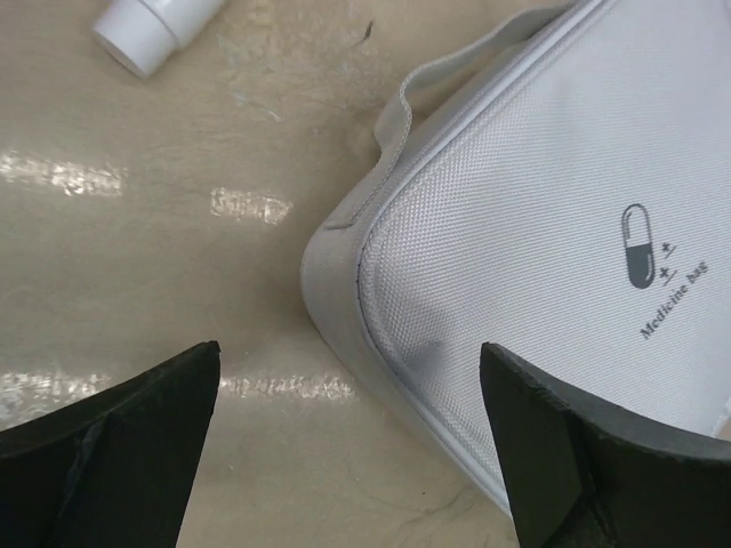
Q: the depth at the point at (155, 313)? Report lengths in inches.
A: 8.1 inches
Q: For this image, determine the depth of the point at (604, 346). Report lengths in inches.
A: 7.9 inches
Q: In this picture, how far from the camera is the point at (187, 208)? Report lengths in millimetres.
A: 210 millimetres
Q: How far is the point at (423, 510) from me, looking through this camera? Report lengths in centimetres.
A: 27.2 centimetres
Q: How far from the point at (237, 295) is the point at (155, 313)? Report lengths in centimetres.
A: 3.8 centimetres
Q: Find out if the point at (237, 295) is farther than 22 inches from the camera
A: No
